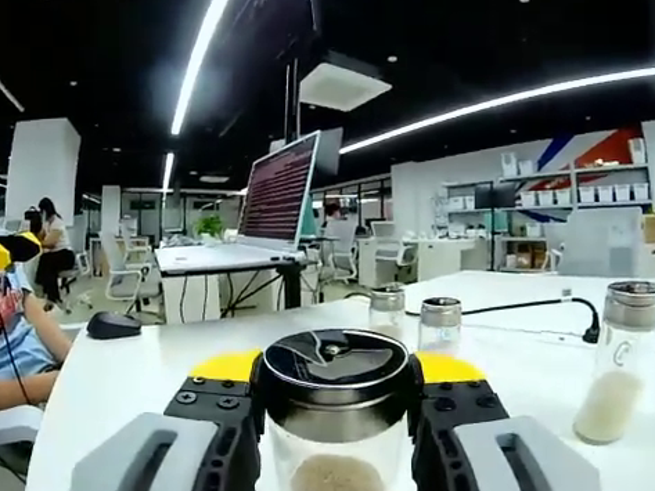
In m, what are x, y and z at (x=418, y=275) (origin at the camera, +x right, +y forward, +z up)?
(1.090, 3.377, -0.376)

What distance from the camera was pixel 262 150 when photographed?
15.529 feet

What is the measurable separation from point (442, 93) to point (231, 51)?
3.441 metres

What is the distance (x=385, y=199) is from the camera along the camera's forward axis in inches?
209.77

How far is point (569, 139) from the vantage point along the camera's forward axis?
3411mm

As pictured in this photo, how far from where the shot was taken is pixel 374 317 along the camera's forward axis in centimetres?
36.2

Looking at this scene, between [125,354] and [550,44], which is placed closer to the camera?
[125,354]

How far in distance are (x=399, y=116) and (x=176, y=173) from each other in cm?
392.3

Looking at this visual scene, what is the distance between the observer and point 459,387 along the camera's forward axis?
0.257ft

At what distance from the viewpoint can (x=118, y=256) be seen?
2.123 meters

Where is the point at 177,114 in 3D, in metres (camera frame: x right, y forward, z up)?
(-2.159, 3.464, 1.826)

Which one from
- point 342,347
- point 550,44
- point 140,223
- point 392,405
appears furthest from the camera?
point 140,223

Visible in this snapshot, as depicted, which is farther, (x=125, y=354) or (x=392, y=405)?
(x=125, y=354)

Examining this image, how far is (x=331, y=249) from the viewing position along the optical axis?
281.4cm

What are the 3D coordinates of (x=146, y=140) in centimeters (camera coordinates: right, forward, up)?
(-337.5, 437.9, 186.0)

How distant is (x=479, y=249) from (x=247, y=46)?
378.4cm

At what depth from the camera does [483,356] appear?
32.7cm

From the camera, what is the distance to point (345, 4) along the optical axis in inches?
72.44

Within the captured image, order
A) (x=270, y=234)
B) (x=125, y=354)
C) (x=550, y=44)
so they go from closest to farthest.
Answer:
(x=125, y=354)
(x=270, y=234)
(x=550, y=44)

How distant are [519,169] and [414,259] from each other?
274.9 cm

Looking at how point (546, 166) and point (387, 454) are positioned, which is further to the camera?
point (546, 166)

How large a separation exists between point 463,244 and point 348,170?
9.307 ft

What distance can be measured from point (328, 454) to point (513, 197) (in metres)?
4.013
